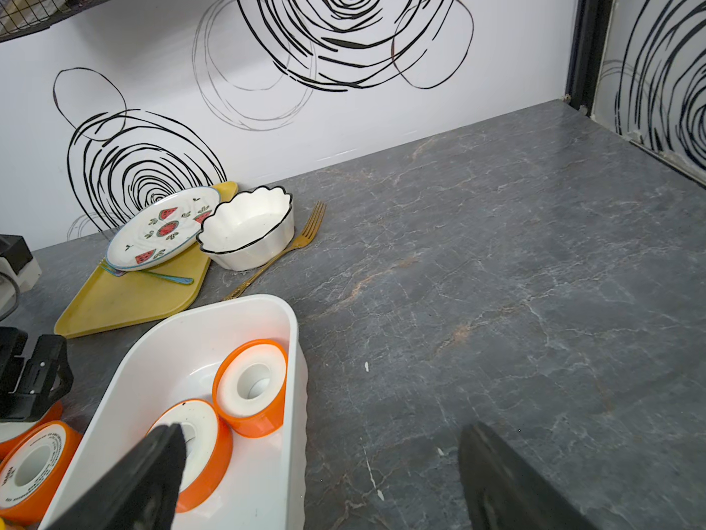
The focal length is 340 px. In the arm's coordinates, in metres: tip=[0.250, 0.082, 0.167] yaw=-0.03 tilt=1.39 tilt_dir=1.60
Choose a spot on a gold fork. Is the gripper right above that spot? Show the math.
Gold fork: pixel (282, 256)
Where the gripper would land: below the picture
Error right in the picture ≈ -0.110 m
Error up in the picture ≈ 0.301 m
Picture right, in the arm's axes = (cos(yaw), sin(yaw)) = (cos(-0.03), sin(-0.03)) = (1.000, -0.030)
Picture up, in the arm's axes = (-sin(yaw), cos(yaw)) = (0.030, 1.000)
Move = error right × picture right + error up × picture up = -0.110 × (1.000, -0.030) + 0.301 × (0.030, 1.000) = (-0.101, 0.304) m
Goal = tip + move = (0.250, 0.082) + (-0.101, 0.304) = (0.149, 0.386) m
Length of the move = √((-0.101)² + 0.304²) = 0.320 m
Lined up (within 0.02 m)? 0.320 ≥ 0.02, so no
